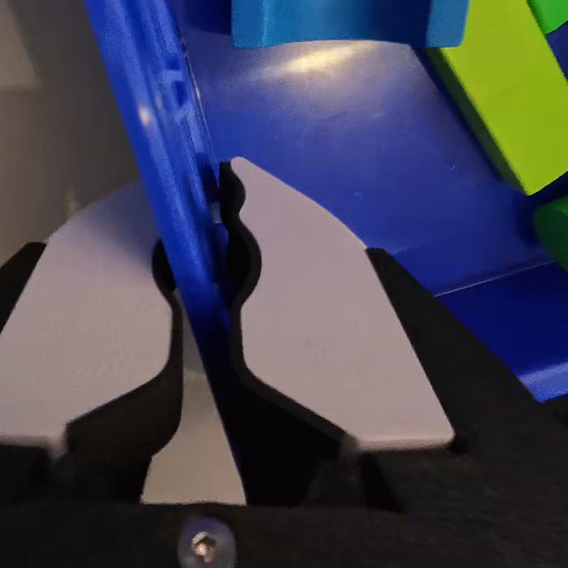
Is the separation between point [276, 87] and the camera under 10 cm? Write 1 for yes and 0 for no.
0
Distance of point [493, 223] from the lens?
21.7 cm
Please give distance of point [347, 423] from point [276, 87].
12.7 cm
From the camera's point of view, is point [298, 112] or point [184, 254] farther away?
point [298, 112]
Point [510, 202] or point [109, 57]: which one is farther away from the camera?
point [510, 202]
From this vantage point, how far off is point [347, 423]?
7.1 cm
